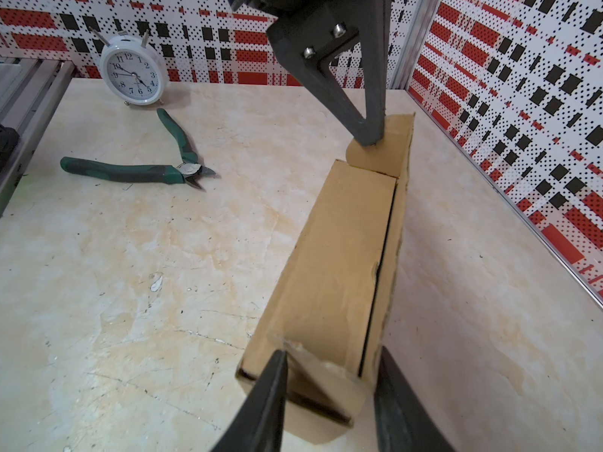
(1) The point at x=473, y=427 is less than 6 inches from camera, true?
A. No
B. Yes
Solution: A
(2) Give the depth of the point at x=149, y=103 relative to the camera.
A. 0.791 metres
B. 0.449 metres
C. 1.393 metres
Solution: B
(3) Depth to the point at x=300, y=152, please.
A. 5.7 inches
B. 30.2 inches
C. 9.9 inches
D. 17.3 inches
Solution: D
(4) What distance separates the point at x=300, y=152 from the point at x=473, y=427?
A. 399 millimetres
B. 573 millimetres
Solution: A
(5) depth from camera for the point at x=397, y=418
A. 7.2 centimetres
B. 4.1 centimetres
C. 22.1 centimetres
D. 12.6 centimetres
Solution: A
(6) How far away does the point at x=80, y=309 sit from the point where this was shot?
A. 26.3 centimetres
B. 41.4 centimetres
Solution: A
